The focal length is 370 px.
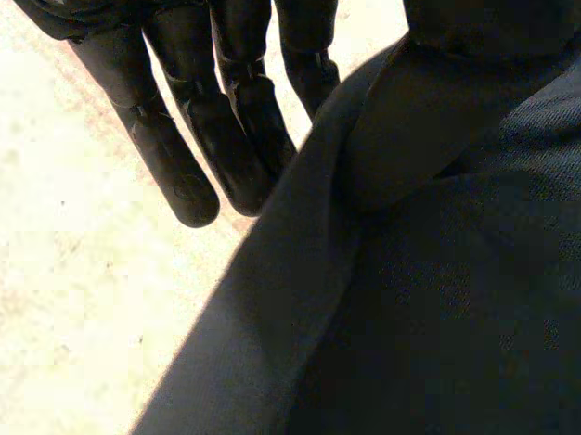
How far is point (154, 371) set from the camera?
0.540 metres

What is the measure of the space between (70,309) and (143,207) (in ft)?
0.564

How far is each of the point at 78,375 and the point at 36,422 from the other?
0.073 m

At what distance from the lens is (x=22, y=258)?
1.590 ft

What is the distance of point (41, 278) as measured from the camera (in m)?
0.491

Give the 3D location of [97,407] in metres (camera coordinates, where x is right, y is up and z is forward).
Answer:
(-0.272, -0.269, 0.510)

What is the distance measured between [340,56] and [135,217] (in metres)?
0.467

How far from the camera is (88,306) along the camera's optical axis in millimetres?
511

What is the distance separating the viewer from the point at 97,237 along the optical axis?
519mm

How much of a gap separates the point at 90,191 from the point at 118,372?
0.264 m

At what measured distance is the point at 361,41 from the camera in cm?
70.6

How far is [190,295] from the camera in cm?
56.5

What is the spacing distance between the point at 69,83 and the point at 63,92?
1.6 centimetres

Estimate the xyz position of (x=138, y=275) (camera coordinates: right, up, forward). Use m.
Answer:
(-0.225, -0.087, 0.538)

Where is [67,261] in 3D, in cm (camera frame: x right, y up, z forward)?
(-31.0, -6.1, 50.4)

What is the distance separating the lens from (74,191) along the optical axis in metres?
0.511

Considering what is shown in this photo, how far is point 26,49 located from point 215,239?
0.369 m

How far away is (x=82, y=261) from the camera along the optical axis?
51.1 cm
